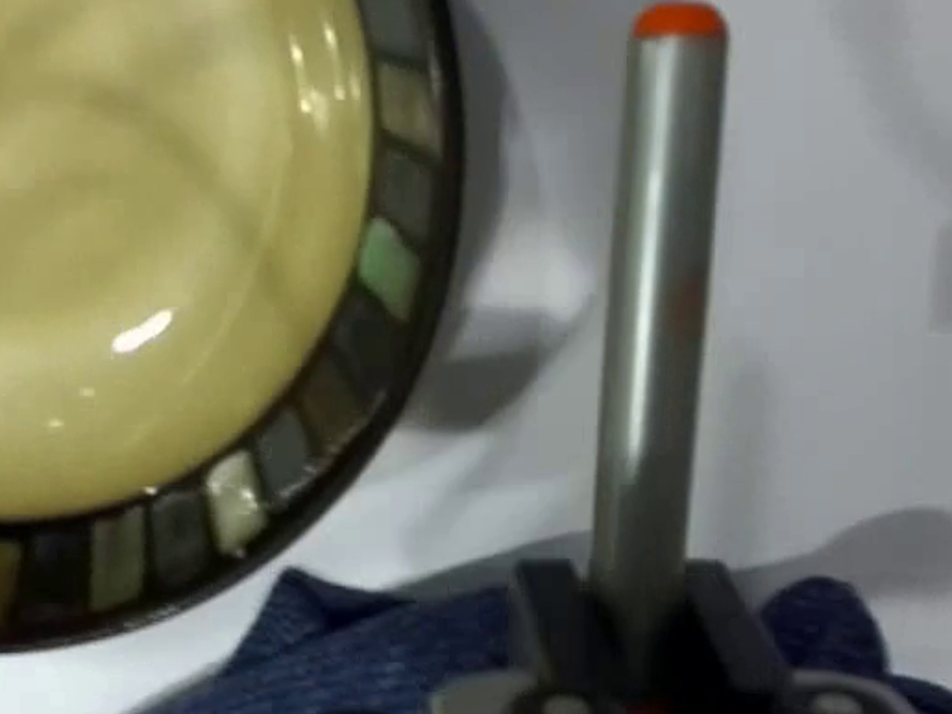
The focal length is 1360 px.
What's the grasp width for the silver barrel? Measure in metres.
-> 0.011 m.
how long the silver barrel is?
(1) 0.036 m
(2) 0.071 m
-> (2)
